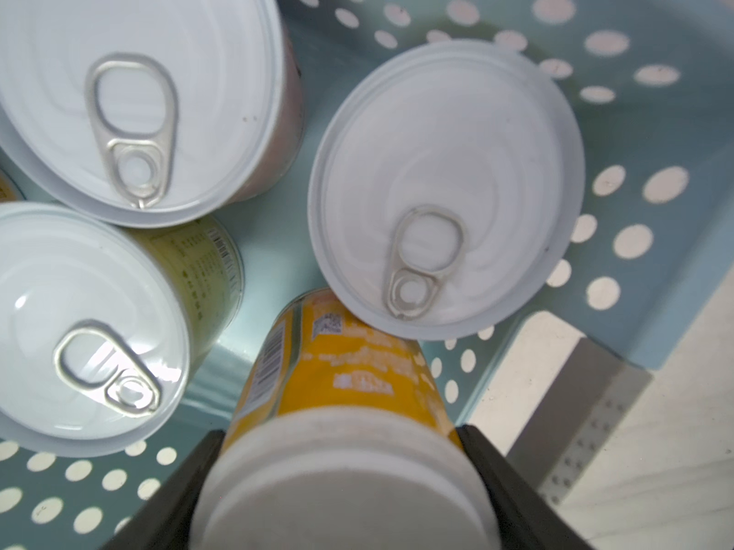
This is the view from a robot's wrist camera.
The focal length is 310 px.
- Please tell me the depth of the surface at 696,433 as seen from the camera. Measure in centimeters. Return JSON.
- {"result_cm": 22.0}
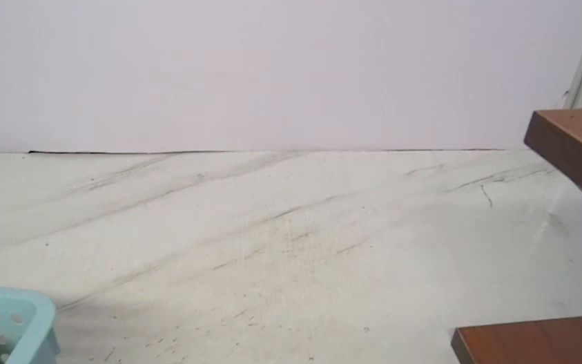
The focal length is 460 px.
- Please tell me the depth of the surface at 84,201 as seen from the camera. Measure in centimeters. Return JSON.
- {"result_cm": 44.3}
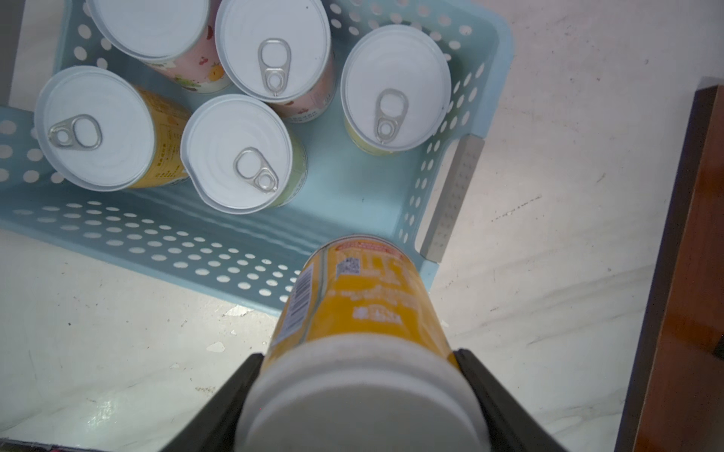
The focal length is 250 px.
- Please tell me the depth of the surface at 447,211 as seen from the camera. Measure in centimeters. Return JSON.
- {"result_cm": 16.4}
